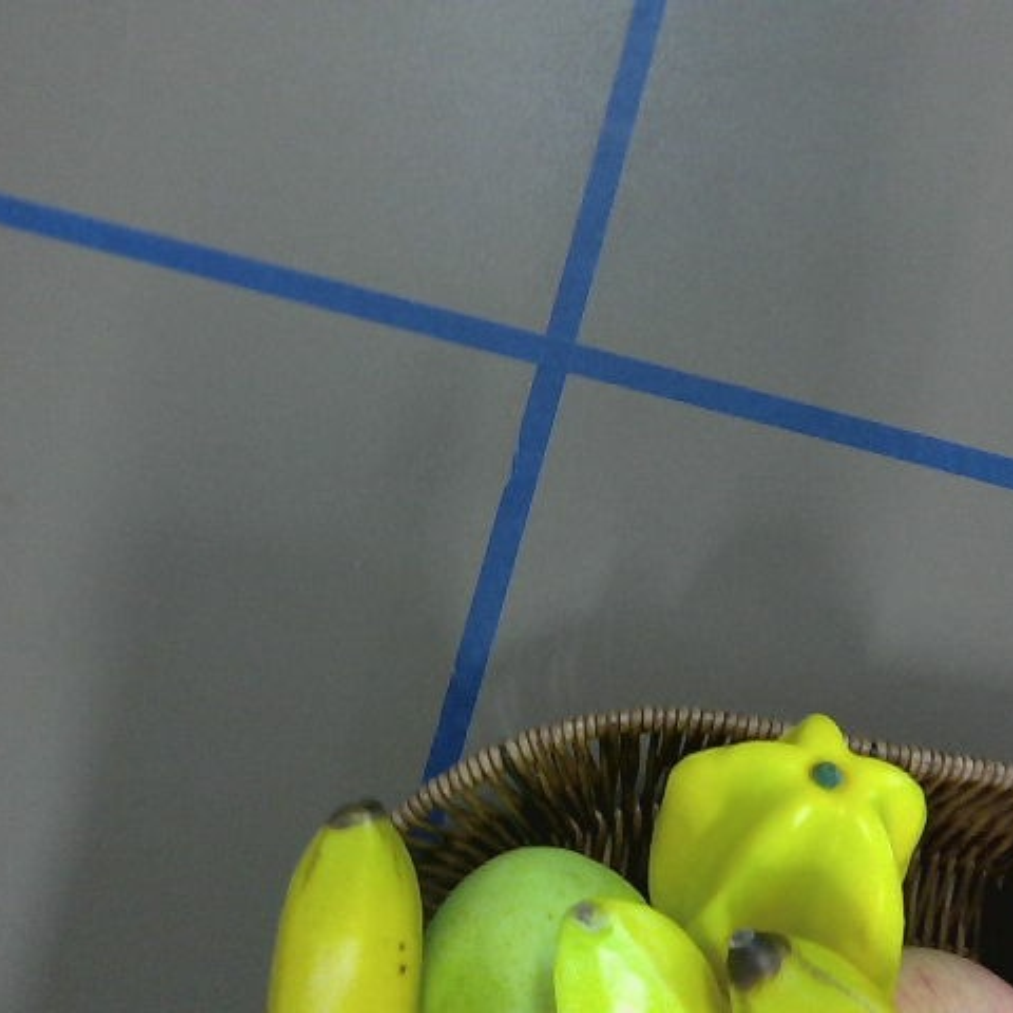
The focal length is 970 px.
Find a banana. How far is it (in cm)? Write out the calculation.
Position in the image: (351, 923)
Endpoints: (283, 906), (421, 906)
Apparent span = 421 - 283 = 138 px
Actual span: about 3.3 cm
Depth = focal length * actual span / apparent span = 970 * 3.3 / 138 = 23.2 cm
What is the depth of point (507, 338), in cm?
31.6
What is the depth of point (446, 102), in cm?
31.8
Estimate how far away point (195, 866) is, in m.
0.307
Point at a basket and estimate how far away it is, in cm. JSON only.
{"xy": [577, 781], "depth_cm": 28.6}
